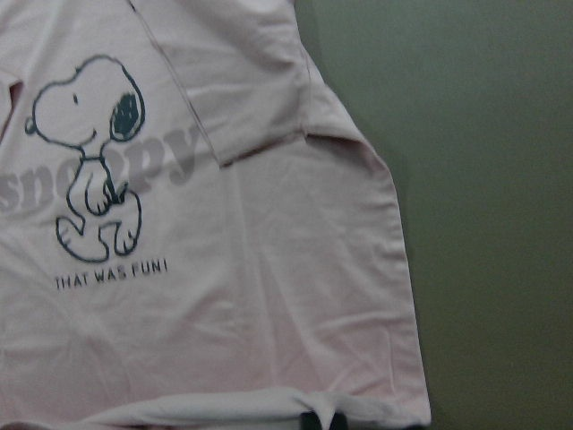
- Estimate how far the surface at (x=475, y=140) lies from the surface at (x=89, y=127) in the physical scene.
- 13.3 in
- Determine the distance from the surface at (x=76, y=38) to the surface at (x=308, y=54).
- 9.4 in
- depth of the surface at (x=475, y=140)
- 11.9 in
